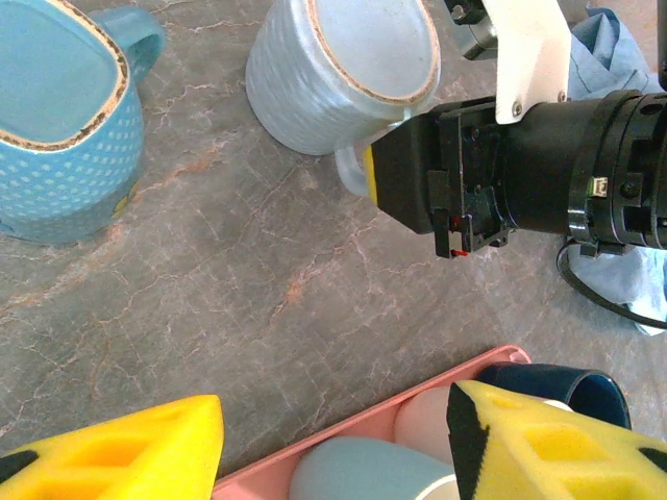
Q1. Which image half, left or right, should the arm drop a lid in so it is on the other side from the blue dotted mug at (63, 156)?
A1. right

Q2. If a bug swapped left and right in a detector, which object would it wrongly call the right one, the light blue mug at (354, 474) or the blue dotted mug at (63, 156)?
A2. the blue dotted mug

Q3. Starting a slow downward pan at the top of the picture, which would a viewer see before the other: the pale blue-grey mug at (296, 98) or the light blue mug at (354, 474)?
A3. the pale blue-grey mug

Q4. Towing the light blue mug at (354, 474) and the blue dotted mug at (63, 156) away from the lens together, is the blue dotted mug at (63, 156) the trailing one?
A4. yes

